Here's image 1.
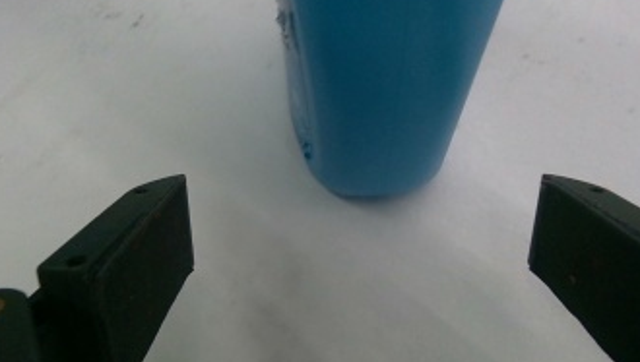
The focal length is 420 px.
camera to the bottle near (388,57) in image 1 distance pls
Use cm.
7.8
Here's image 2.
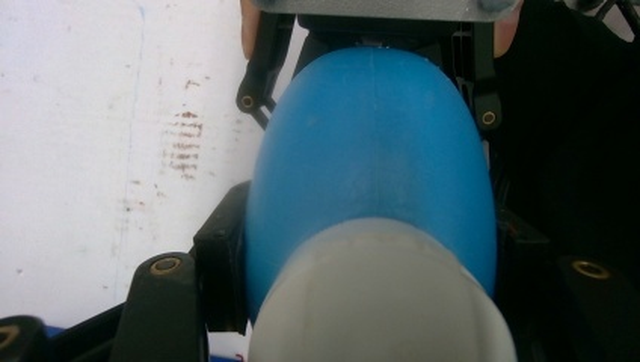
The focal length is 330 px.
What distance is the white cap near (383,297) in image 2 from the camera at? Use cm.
5.1
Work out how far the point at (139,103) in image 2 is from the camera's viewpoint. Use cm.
35.1
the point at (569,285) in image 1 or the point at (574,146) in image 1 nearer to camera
point at (569,285) in image 1
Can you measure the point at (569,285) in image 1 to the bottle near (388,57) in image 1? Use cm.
5.8
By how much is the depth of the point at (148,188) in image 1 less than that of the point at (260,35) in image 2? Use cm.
3.6
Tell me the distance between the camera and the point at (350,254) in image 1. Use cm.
12.7
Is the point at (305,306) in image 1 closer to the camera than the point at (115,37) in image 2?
yep
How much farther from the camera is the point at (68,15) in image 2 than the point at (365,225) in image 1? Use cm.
21.7
